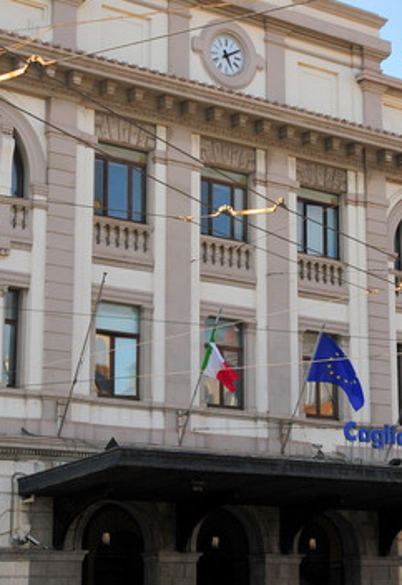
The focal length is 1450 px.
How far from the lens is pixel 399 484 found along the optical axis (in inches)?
1204

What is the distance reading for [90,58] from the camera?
97.9 feet

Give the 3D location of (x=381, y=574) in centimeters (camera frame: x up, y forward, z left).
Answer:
(-648, 3353, -415)

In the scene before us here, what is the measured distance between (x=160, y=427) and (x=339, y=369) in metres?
4.35

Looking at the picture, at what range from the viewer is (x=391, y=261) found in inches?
1395

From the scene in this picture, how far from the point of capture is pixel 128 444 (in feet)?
97.2

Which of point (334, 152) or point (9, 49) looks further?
point (334, 152)

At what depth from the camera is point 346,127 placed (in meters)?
34.1

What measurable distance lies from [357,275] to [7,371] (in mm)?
9725

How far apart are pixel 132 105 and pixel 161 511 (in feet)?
28.2

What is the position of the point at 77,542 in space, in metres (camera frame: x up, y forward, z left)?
(-4.92, 28.98, 2.43)

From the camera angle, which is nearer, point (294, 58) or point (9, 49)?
point (9, 49)

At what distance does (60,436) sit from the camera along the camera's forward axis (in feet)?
94.4

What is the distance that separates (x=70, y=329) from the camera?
96.9 feet

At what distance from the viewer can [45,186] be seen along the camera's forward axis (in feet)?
97.9

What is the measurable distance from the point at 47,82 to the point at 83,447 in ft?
24.6

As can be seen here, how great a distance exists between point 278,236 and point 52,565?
30.8 feet

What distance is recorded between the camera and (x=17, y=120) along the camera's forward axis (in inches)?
1169

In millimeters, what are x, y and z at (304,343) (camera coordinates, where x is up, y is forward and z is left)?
(-1170, 33572, -2397)

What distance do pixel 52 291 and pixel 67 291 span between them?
0.35m
